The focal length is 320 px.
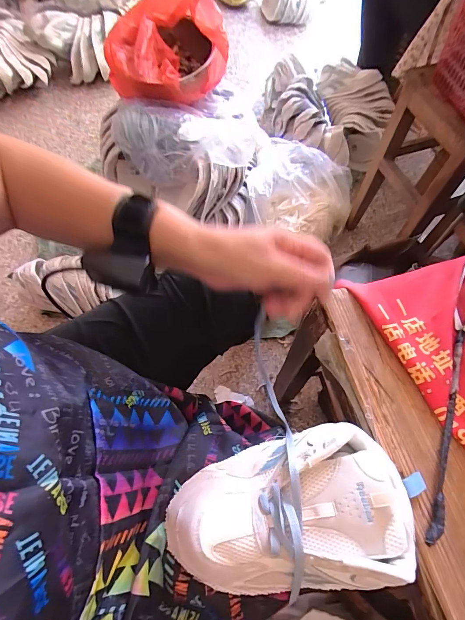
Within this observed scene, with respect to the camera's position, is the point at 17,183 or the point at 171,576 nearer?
the point at 171,576

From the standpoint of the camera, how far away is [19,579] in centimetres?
15.3

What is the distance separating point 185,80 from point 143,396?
69.6 centimetres

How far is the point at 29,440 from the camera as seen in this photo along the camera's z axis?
0.192 meters

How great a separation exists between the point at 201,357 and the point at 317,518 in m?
0.277

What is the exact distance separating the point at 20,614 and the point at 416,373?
0.371 metres

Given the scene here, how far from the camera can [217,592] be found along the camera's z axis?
0.273 m

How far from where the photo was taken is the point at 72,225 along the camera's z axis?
322 millimetres

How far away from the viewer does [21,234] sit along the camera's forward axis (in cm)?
103.5

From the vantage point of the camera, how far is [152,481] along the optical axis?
342 millimetres

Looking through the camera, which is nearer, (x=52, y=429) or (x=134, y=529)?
(x=52, y=429)

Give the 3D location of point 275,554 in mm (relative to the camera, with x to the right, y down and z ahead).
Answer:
(38, 213, 255)

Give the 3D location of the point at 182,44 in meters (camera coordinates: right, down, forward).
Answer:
(-0.113, -0.593, 0.826)

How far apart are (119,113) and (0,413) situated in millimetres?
729

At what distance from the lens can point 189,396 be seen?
470 mm

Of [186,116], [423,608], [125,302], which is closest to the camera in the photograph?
[423,608]

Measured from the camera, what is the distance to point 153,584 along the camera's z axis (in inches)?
11.09

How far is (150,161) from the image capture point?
756 mm

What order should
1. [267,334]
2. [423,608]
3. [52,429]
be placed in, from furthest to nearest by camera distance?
[267,334], [423,608], [52,429]

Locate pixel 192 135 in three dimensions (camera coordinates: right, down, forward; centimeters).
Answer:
(-8.4, -36.2, 74.8)

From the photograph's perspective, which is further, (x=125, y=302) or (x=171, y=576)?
(x=125, y=302)

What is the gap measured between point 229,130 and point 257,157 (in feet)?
0.805

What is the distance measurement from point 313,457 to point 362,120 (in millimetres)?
1191
